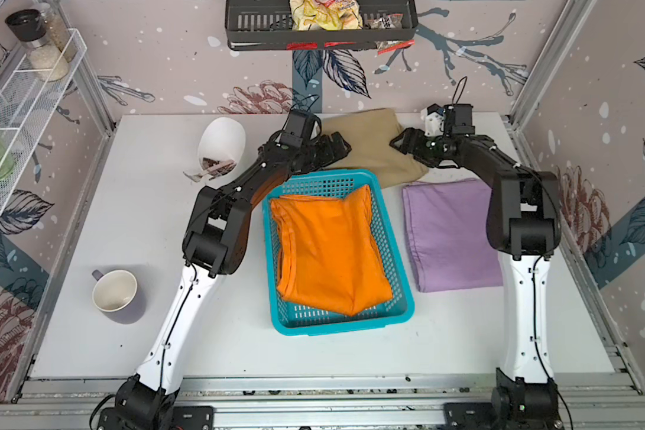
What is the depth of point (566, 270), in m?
0.946
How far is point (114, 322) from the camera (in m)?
0.843
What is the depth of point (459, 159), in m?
0.874
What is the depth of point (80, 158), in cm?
117.8
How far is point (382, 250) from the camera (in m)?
0.897
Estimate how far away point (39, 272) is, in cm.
96.4
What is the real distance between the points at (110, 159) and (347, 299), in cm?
73.1
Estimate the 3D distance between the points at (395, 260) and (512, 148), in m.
0.571
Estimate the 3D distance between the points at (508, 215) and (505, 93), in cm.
69.1
